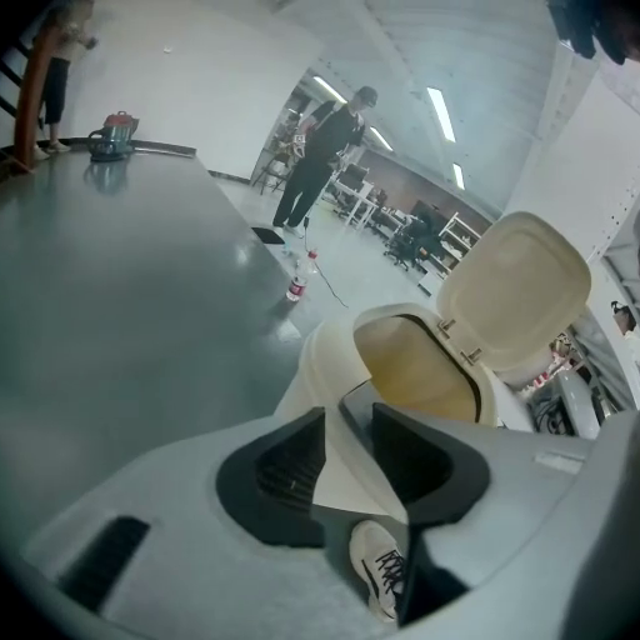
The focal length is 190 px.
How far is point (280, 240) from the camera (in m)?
1.193
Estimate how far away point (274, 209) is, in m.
2.444
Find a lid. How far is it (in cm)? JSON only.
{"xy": [486, 319], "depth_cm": 22.9}
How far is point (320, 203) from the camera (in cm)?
398.6
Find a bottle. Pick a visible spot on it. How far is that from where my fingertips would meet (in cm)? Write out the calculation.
Where the fingertips would meet: pixel (355, 404), depth ≈ 11.0 cm
Bottle: pixel (306, 268), depth ≈ 70.0 cm
Forward = object depth - fingertip depth = 70.0 - 11.0 = 59.0 cm
Right of the fingertips ≈ -14.4 cm
Down from the fingertips ≈ -24.1 cm
Distance = sqrt(forward^2 + right^2 + down^2) = sqrt(59.0^2 + (-14.4)^2 + (-24.1)^2) = 65.3 cm
